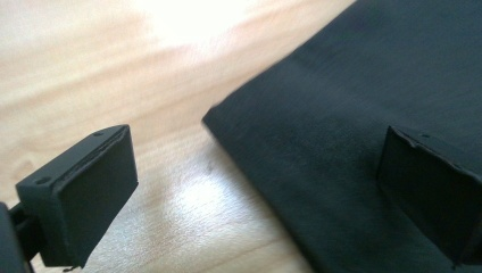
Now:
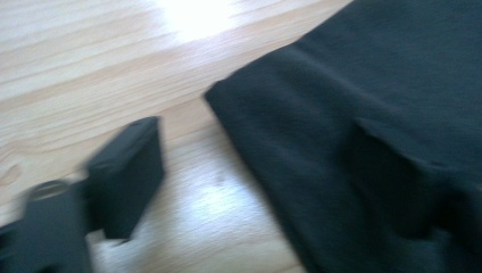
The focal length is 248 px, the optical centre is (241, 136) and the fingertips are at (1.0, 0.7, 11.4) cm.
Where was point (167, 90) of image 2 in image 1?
[162, 89]
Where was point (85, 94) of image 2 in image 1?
[87, 95]
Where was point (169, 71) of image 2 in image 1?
[163, 71]
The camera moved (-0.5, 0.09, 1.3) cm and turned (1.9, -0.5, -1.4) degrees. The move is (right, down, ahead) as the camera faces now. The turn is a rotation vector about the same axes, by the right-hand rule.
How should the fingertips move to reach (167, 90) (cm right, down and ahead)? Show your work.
Match in image 1: (162, 89)
Lens distortion: small
Corrected for the turn = (162, 89) rotated by (-1.9, 0.5, 1.4) degrees = (166, 96)
Shift in y = 96 − 90 = 6 px, too small to triangulate
Estimated depth ≈ 12.2 cm
Right of the camera = (x − centre x) × depth ÷ focal length = (167 − 241) × 12.2 ÷ 248 = -3.6 cm
Down from the camera = (y − centre y) × depth ÷ focal length = (90 − 136) × 12.2 ÷ 248 = -2.3 cm
From the fingertips = (right, down, depth) − fingertips = (-3.6, -2.3, 12.2) − (1.0, 0.7, 11.4) = (-4.6, -3.0, 0.8) cm
Between the fingers? no
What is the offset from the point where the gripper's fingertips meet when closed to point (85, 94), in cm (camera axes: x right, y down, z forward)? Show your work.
Match in image 1: (87, 95)
Lens distortion: small
Corrected for the turn = (87, 95) rotated by (-1.9, 0.5, 1.4) degrees = (92, 100)
Shift in x = 92 − 85 = 7 px, too small to triangulate
Estimated depth ≈ 11.9 cm
Right of the camera = (x − centre x) × depth ÷ focal length = (85 − 241) × 11.9 ÷ 248 = -7.5 cm
Down from the camera = (y − centre y) × depth ÷ focal length = (94 − 136) × 11.9 ÷ 248 = -2.0 cm
From the fingertips = (right, down, depth) − fingertips = (-7.5, -2.0, 11.9) − (1.0, 0.7, 11.4) = (-8.5, -2.7, 0.5) cm
Between the fingers? no
